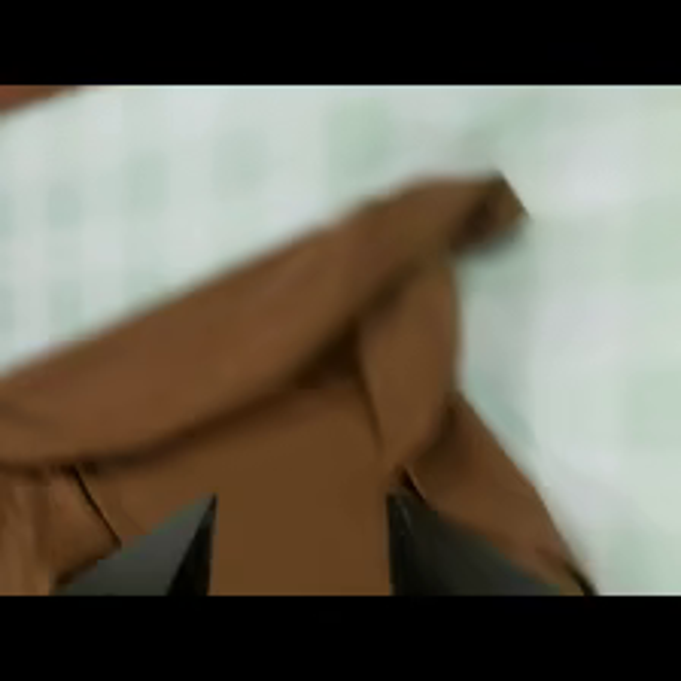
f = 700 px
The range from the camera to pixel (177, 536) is 0.161 metres.
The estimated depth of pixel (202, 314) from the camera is 0.407 metres.
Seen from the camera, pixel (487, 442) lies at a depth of 0.347 metres.
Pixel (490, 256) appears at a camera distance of 0.343 metres.
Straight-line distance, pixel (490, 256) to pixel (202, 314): 0.165 metres.
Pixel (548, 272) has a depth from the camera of 0.328 metres.
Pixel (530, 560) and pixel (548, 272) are 0.138 metres apart.
